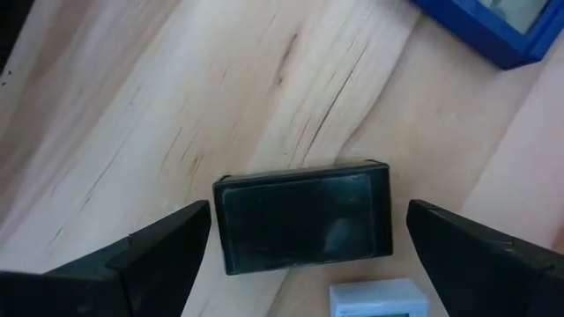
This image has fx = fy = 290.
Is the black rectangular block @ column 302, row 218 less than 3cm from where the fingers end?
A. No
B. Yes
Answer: B
